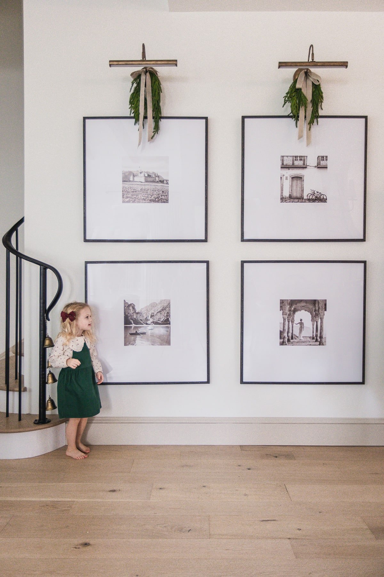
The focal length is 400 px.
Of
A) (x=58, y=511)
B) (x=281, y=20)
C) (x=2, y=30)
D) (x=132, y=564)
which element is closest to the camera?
(x=132, y=564)

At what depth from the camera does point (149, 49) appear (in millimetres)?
2430

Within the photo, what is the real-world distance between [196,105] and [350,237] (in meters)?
1.25

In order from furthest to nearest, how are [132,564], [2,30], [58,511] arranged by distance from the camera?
[2,30] → [58,511] → [132,564]

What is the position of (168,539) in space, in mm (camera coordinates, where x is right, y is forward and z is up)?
(-98, 1650, -1028)

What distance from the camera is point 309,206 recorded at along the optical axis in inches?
97.0

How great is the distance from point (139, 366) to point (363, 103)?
213 centimetres

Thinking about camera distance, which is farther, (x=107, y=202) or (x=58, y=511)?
(x=107, y=202)

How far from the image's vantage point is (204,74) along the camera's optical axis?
2.45m

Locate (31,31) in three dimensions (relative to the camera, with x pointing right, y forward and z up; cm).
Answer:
(-97, 242, 155)

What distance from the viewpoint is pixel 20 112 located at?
11.2 ft

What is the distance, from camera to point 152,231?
2482mm

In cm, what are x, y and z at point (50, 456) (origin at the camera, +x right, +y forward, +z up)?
(-84, 237, -99)

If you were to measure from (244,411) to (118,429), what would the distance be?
0.80m

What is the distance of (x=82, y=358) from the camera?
2357 mm

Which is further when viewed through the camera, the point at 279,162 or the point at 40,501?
the point at 279,162

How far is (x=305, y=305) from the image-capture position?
250cm

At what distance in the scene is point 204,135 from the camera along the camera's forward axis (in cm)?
244

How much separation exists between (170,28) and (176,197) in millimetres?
1009

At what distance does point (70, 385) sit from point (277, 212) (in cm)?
161

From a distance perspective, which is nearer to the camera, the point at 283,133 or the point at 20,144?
the point at 283,133

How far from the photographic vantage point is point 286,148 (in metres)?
2.45

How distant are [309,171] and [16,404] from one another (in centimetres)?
239
